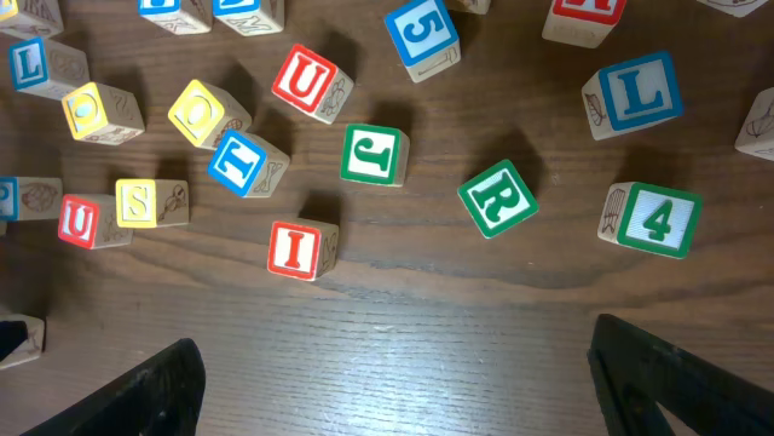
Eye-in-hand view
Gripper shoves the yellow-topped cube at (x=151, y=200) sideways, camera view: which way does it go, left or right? left
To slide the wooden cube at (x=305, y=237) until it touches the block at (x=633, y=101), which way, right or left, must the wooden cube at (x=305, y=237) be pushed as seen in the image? right
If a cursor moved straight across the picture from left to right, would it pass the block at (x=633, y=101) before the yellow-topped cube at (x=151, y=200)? no
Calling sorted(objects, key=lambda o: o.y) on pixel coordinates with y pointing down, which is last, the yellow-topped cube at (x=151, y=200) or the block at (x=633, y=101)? the yellow-topped cube
